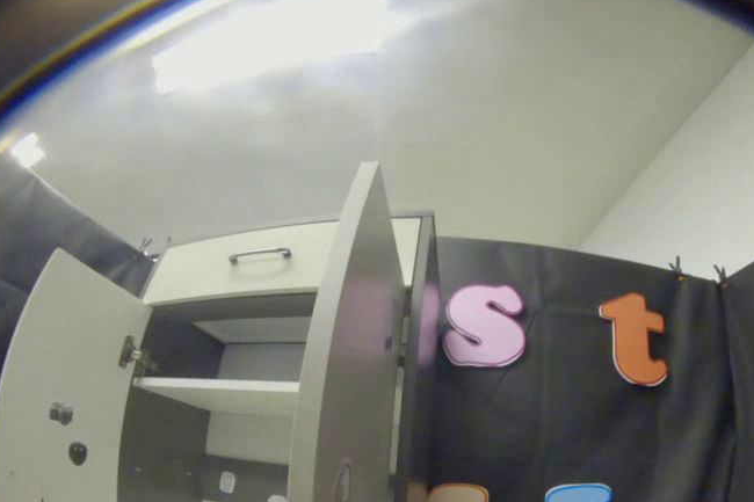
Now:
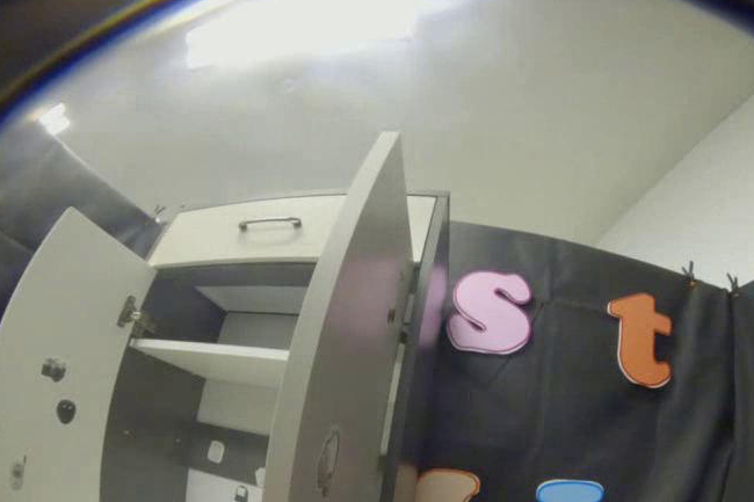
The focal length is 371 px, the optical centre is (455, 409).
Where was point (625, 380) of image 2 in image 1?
[623, 381]
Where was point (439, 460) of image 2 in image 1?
[447, 475]
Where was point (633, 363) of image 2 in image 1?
[630, 363]
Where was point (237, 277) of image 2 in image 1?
[232, 311]
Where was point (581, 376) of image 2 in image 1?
[579, 380]
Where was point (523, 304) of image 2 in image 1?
[516, 315]
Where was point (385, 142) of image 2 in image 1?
[368, 170]
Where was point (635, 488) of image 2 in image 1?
[642, 487]
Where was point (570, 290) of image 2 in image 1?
[561, 297]
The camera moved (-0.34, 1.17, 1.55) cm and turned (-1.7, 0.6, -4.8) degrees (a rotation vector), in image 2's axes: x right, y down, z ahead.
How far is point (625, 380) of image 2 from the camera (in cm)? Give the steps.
In image 1: (623, 381)
Lens distortion: too large to triangulate
Depth by eye ~ 79.6 cm
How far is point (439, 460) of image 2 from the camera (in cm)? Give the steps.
In image 1: (447, 475)
Lens distortion: too large to triangulate
Depth by eye ~ 76.4 cm
